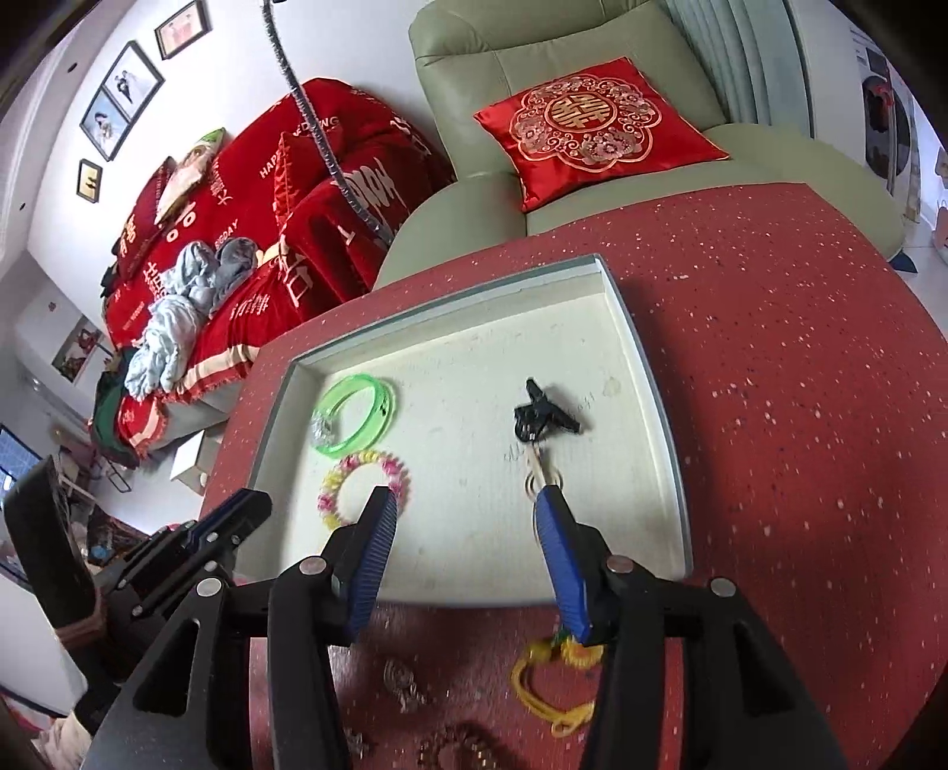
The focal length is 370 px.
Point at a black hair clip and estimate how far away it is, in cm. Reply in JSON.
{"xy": [531, 418], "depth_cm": 20.1}
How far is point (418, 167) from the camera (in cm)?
102.6
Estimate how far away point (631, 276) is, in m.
0.253
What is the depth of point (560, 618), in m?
0.152
